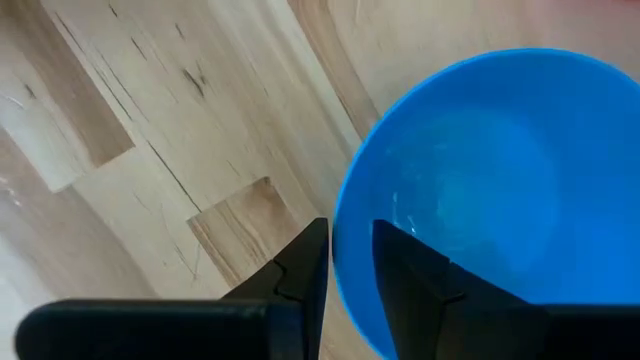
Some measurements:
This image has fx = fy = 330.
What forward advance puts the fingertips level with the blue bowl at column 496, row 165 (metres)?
The blue bowl at column 496, row 165 is 0.042 metres ahead.
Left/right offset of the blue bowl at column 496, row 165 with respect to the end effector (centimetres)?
Probably 6.7 centimetres right.
